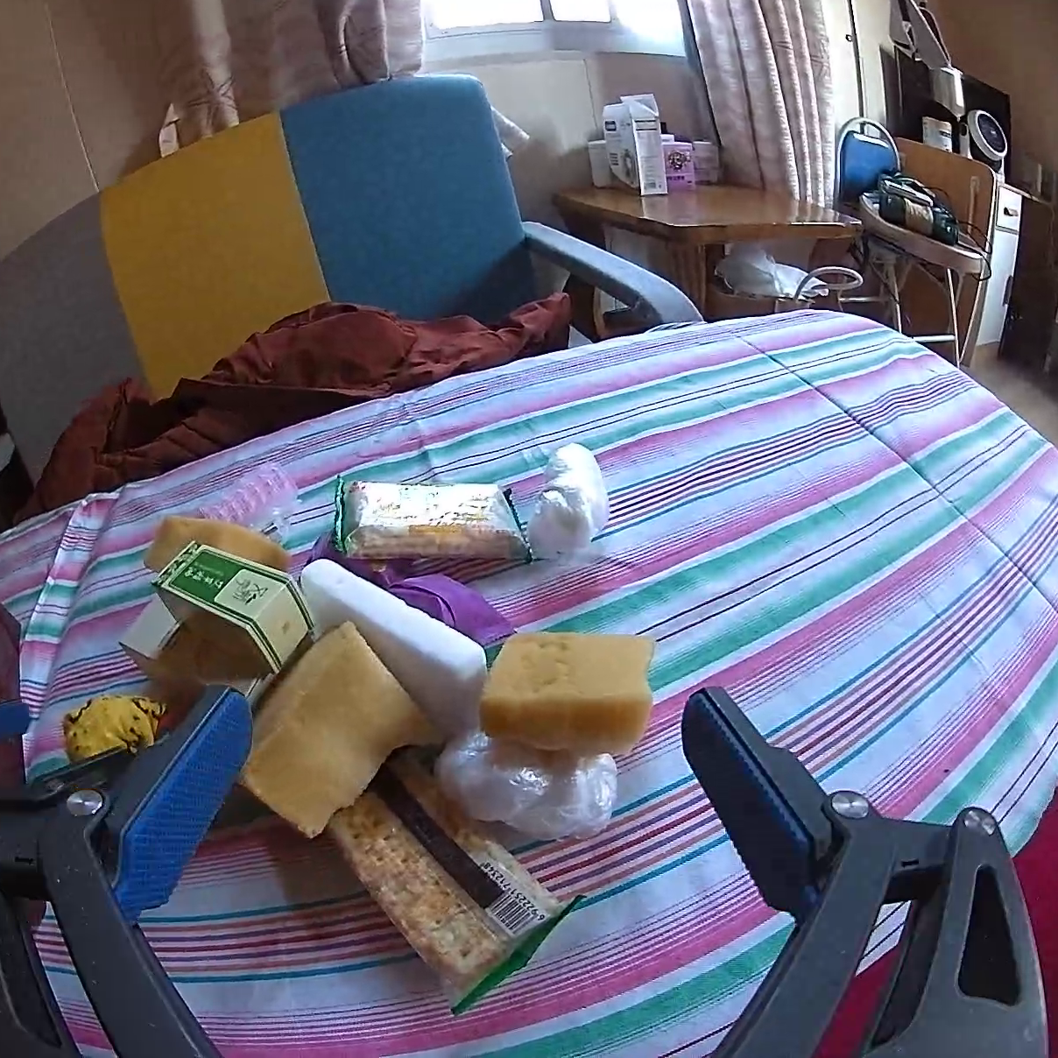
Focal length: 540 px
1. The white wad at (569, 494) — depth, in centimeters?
~28.6 cm.
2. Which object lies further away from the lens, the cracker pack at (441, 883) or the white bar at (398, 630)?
The white bar.
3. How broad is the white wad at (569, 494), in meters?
~0.040 m.
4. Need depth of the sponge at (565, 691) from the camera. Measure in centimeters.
~17.5 cm.
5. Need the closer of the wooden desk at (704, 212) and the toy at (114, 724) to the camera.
The toy.
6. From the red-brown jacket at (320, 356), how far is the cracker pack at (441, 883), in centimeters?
~51.9 cm.
